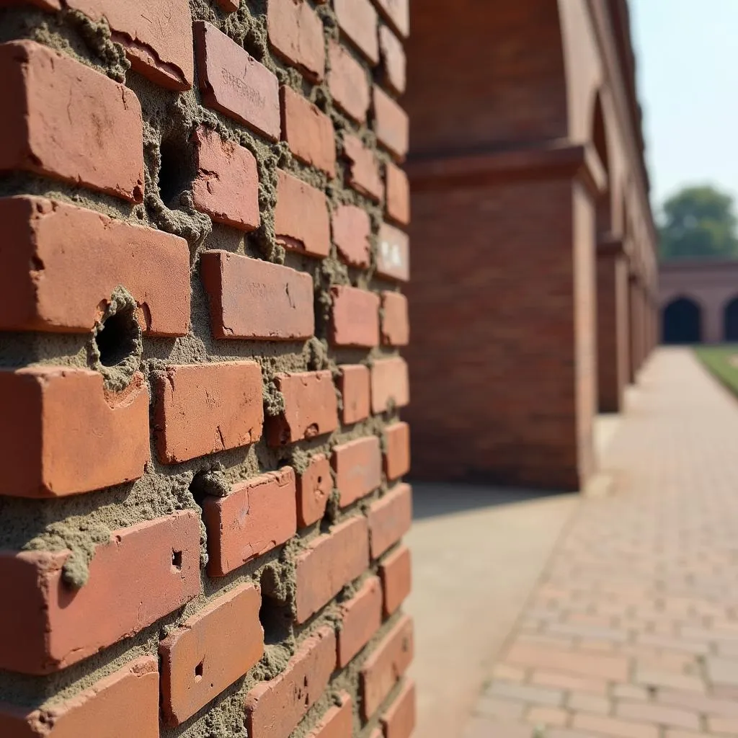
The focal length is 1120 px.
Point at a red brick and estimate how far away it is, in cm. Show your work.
Position in the image: (210, 651)
Opposite edges: (163, 713), (257, 589)
Apparent size = √((257 − 163)² + (713 − 589)²) = 156 px
Real size ≈ 18.0 cm
Distance = focal length × real size / apparent size = 1120 × 18.0 / 156 = 129.2 cm
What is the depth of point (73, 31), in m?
1.24
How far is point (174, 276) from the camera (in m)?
1.27
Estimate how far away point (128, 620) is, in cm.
124.8
